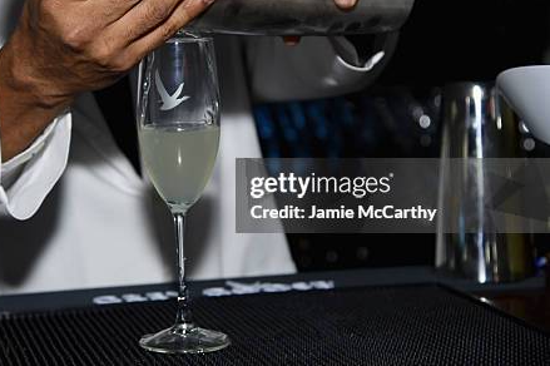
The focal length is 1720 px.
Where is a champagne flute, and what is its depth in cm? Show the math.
Position in the image: (181, 158)
Endpoints: (178, 35), (183, 351)
Size in pixels = sqrt((183 - 178)^2 + (351 - 35)^2) = 316 px
Real size ≈ 21.9 cm
Distance = focal length * real size / size in pixels = 1720 * 21.9 / 316 = 119.2 cm
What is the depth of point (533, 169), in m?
1.377
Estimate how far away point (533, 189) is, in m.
1.369
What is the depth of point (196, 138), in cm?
120.2
